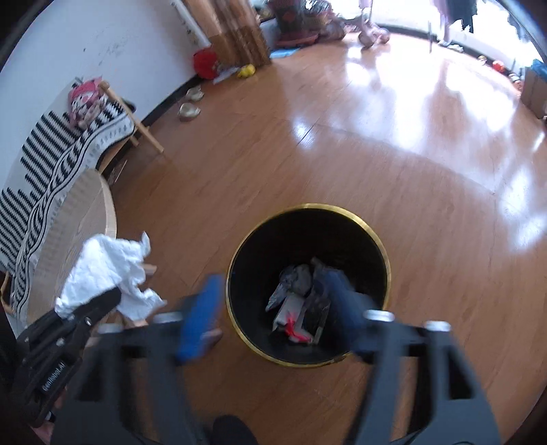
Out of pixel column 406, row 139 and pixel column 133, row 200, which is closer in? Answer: pixel column 406, row 139
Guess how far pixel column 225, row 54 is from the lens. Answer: 1366 mm
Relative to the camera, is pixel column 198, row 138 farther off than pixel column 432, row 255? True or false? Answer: true
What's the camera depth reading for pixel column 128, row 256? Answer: 109 mm
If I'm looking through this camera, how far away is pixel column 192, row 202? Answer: 803 mm
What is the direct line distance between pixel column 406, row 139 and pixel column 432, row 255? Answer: 459 mm
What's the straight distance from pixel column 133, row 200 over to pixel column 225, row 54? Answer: 1472 mm
